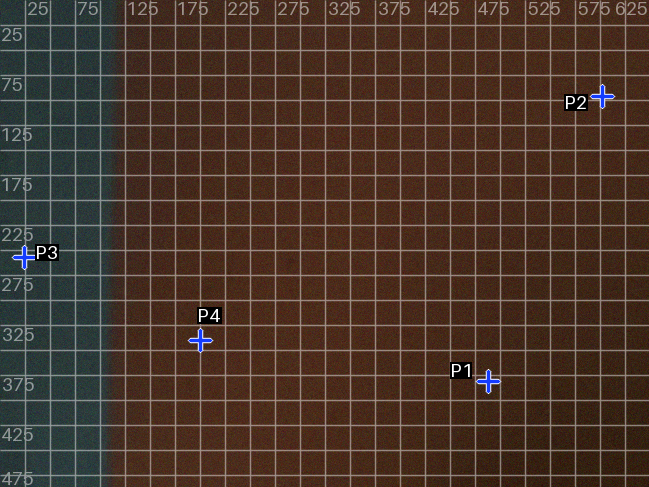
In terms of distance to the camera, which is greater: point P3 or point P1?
point P3
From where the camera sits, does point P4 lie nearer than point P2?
no
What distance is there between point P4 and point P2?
2.8 inches
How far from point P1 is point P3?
11.2 inches
